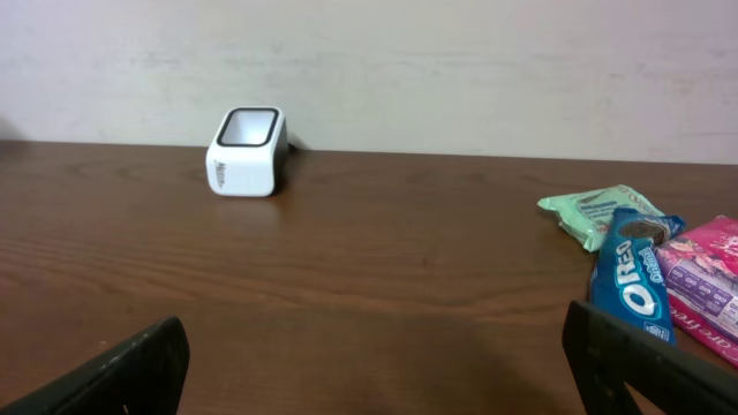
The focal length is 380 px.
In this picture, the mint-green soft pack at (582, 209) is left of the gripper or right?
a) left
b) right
b) right
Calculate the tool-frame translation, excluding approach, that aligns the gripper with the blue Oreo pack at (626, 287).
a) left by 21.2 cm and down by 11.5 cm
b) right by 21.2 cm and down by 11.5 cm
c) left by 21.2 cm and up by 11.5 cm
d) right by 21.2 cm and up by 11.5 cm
b) right by 21.2 cm and down by 11.5 cm
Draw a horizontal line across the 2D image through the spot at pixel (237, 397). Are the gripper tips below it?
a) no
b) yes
a) no
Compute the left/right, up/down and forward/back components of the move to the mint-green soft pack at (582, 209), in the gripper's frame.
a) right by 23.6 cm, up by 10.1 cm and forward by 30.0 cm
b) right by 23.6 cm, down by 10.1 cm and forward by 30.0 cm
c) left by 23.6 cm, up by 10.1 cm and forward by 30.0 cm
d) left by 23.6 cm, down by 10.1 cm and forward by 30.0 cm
b) right by 23.6 cm, down by 10.1 cm and forward by 30.0 cm
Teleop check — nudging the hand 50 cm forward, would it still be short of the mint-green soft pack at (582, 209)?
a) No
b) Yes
a) No
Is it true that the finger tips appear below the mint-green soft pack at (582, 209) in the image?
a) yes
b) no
a) yes
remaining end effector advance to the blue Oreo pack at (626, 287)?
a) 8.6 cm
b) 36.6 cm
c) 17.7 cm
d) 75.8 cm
c) 17.7 cm
